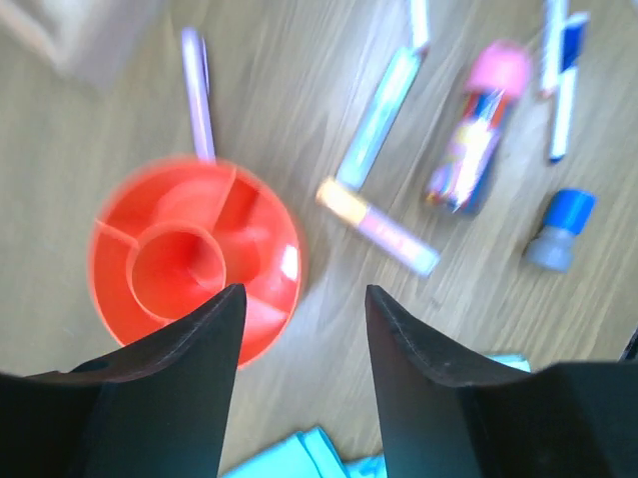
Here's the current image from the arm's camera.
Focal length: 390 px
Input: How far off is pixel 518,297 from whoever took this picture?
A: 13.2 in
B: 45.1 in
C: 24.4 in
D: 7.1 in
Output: A
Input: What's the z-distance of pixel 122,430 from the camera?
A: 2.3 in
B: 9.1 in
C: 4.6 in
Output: A
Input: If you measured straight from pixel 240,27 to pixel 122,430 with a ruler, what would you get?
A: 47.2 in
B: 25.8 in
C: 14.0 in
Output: C
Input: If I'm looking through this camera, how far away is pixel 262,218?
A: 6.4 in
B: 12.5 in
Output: B
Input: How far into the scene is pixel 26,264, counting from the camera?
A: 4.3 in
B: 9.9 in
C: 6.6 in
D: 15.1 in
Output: D
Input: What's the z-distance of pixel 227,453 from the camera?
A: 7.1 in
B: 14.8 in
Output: B
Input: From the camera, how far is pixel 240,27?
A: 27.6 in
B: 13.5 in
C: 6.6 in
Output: B
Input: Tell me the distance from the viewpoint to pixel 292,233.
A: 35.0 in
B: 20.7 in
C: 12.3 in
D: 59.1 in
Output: C
